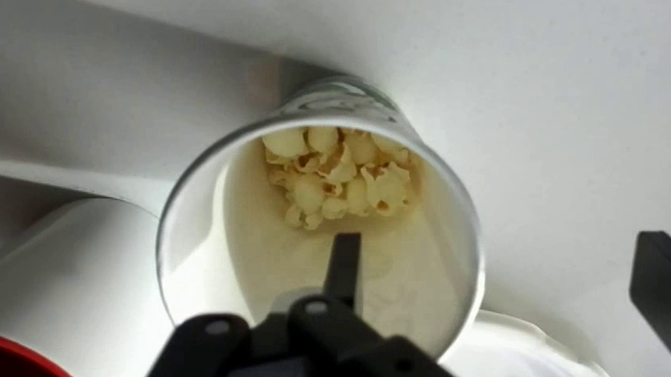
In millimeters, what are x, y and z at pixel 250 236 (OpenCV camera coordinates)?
(-32, 18, 228)

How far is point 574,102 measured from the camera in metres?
0.248

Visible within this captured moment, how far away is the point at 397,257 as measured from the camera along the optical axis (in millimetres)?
226

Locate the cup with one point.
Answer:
(449, 225)

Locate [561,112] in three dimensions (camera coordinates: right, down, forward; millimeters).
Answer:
(100, -34, 250)

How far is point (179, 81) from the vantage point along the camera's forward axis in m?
0.256

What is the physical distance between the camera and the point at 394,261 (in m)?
0.226

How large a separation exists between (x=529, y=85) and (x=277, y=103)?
110 mm

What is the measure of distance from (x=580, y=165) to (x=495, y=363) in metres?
0.114

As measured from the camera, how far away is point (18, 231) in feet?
0.954

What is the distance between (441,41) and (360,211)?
0.259 feet

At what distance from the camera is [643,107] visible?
0.809 feet

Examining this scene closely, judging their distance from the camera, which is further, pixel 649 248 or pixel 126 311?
pixel 126 311

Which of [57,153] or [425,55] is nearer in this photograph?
[425,55]

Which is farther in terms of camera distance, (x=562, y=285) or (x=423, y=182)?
(x=562, y=285)

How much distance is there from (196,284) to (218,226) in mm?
28

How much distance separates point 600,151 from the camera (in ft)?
0.840

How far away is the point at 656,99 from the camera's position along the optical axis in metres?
0.245
